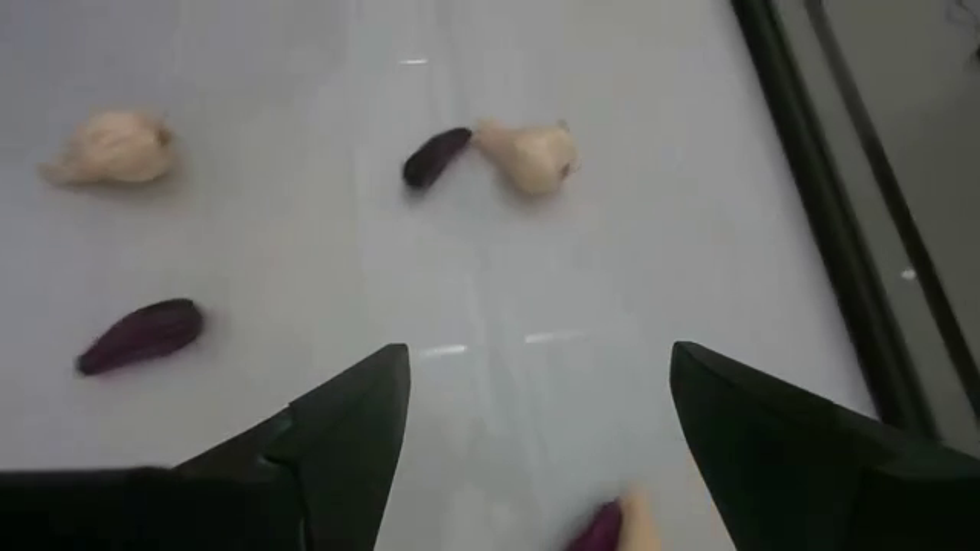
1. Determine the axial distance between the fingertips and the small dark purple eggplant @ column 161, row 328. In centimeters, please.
Roughly 12 centimeters ahead of the tips.
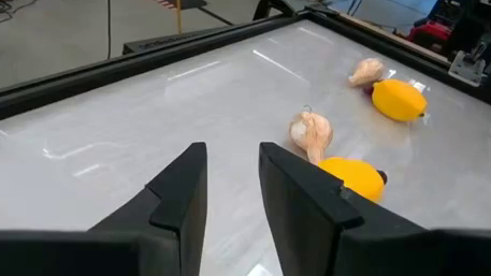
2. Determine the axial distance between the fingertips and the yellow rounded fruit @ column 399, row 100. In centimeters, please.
Roughly 33 centimeters ahead of the tips.
